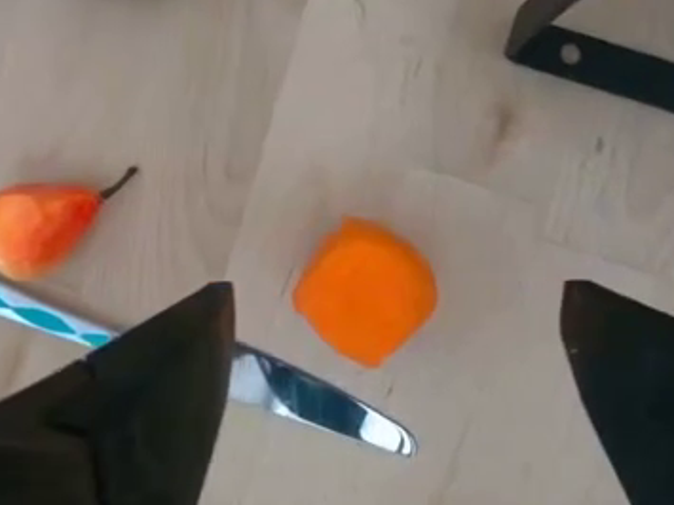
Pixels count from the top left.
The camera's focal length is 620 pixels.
Prompt: After going 20 centimeters forward, am I still short of the small orange-red stemmed toy fruit near (33, 223)?
Response: Nope.

Prompt: On which side, left or right, of the fingers is the small orange-red stemmed toy fruit near (33, 223)?
Response: Left.

